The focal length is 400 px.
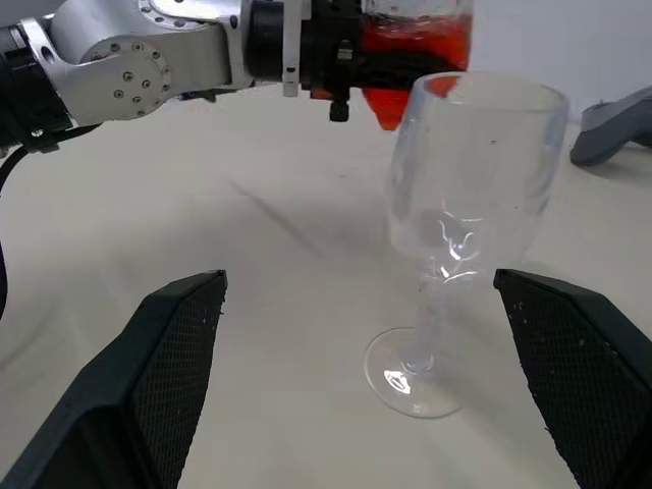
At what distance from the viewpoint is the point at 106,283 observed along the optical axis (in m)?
0.321

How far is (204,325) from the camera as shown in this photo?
8.6cm

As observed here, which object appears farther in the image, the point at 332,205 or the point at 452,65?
the point at 332,205

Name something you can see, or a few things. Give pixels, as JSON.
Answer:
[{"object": "glass", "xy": [471, 195]}]

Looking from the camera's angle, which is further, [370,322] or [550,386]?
[370,322]

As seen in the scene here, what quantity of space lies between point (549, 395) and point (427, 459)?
0.160 metres

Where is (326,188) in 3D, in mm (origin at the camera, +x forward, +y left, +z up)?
(446, -7, 60)

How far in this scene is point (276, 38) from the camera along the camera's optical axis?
243mm

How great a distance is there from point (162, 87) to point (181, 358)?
0.229 m

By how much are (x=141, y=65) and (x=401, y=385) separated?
0.250m

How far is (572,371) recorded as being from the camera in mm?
73

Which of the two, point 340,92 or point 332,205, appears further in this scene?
point 332,205

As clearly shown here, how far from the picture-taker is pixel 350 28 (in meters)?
0.238

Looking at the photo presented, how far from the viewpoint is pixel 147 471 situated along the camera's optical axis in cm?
6.1

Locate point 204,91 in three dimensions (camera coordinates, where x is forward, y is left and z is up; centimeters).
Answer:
(27.6, 8.0, 10.4)

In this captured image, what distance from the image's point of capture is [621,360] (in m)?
0.062

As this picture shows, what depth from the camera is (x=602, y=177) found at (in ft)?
1.568
